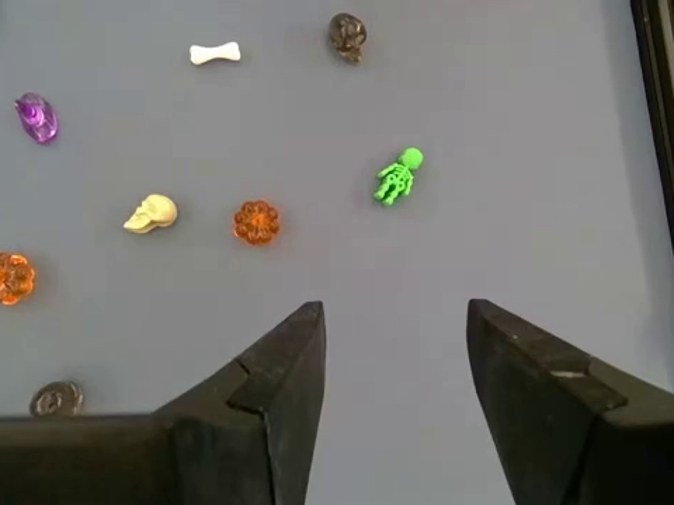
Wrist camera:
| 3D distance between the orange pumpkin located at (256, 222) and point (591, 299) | 210 mm |
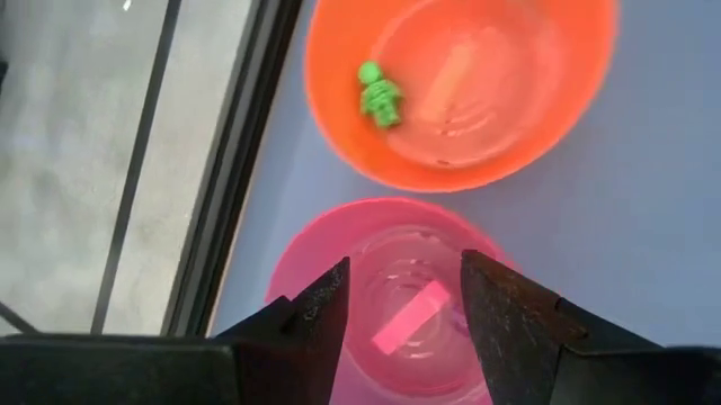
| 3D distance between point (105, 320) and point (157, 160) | 719 mm |
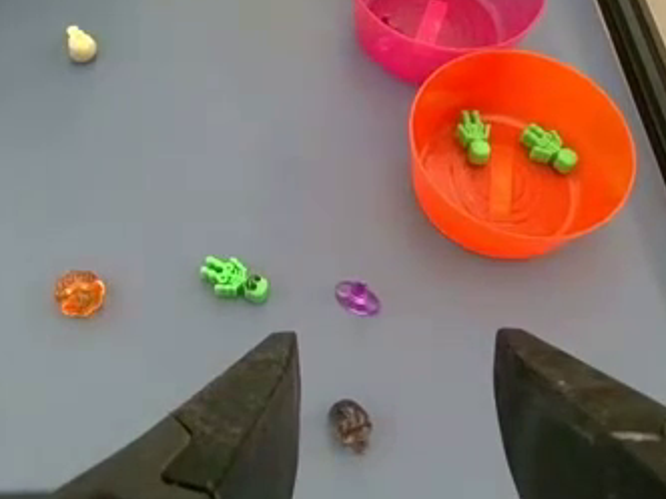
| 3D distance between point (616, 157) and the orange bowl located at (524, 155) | 53 mm |
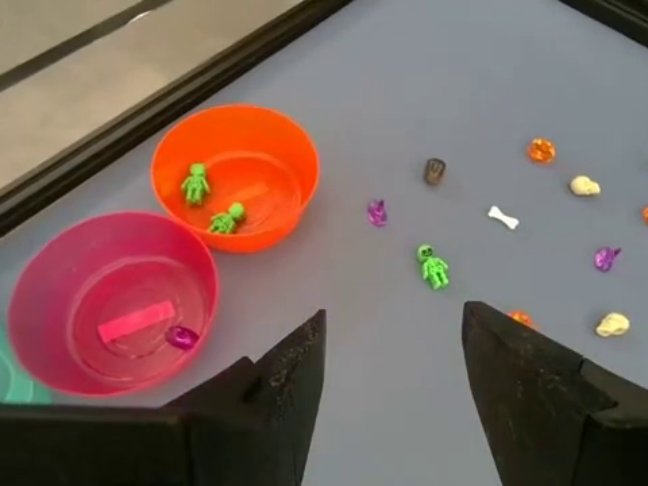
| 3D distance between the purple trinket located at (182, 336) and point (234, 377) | 246 mm |
